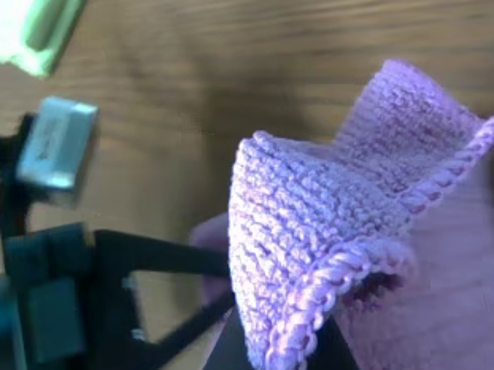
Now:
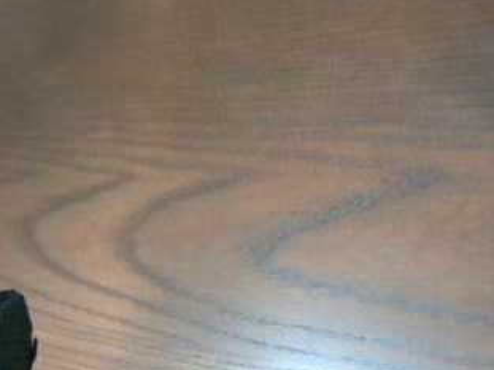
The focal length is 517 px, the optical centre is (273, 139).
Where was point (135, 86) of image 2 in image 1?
out of view
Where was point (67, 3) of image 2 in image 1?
[169, 224]
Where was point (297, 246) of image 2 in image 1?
out of view
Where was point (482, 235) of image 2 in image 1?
out of view
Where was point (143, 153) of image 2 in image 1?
out of view
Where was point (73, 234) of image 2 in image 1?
out of view
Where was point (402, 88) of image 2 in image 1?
out of view
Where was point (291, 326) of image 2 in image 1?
out of view
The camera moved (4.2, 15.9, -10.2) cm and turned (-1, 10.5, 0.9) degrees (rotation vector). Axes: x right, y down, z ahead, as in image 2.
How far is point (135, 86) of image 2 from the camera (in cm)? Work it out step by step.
Match in image 1: out of view, so can't triangulate
Depth ≈ 35.8 cm
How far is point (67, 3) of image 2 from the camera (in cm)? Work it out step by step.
Match in image 1: (169, 224)
Lens distortion: small
Corrected for the turn = (169, 224) rotated by (1, -10.5, -0.9) degrees = (67, 222)
Parallax in y = 222 - 3 = 219 px
Pixels from centre = 222 - 139 = 83 px
Depth = (focal length · move down - pixels from centre · move ahead) / parallax = (517 · 15.9 - 83 · (-10.2)) / 219 = (8220.3 - (-846.6)) / 219 = 9066.9 / 219 = 41.4 cm
